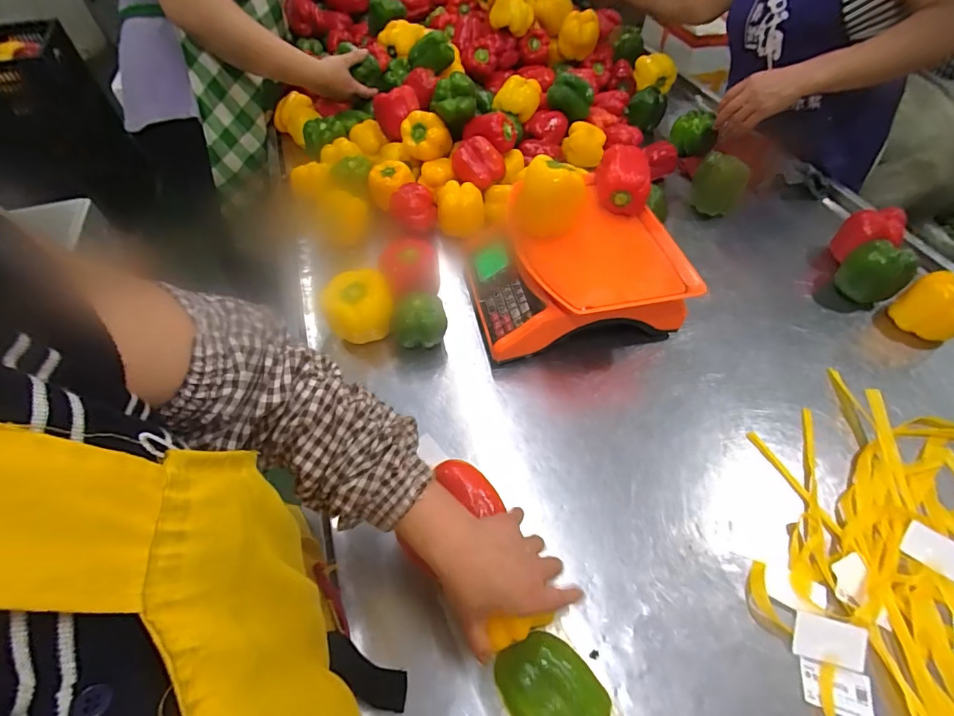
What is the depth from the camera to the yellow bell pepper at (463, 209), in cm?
79.3
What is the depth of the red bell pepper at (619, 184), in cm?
65.6
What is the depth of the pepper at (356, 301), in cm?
65.3
